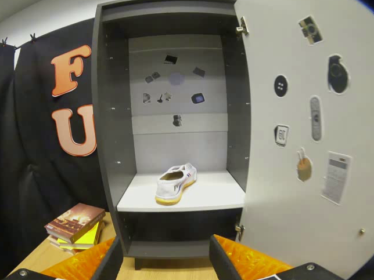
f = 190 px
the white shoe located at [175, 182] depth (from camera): 47.1cm.
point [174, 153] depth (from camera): 70.2cm.
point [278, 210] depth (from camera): 29.1cm.
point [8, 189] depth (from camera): 63.0cm.
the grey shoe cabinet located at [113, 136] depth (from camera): 43.8cm.
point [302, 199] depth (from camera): 23.3cm.
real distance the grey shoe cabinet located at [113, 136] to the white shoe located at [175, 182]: 20.6cm.
